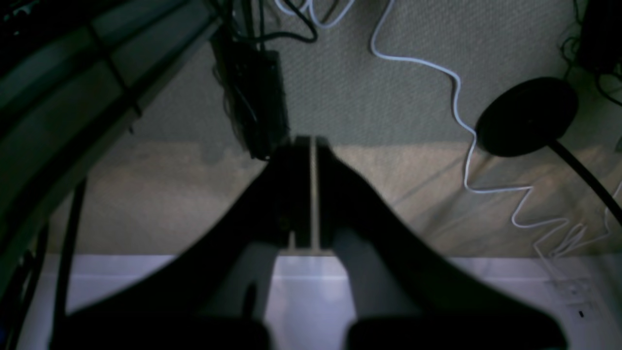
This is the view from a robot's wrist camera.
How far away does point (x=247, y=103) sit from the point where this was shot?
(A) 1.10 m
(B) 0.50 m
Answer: B
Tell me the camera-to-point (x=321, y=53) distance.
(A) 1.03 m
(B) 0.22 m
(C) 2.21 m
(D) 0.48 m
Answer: D
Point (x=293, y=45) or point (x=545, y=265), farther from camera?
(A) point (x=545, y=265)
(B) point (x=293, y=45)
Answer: A
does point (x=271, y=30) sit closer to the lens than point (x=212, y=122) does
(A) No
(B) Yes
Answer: B
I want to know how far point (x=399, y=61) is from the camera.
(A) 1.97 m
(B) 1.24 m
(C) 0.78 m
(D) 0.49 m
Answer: D
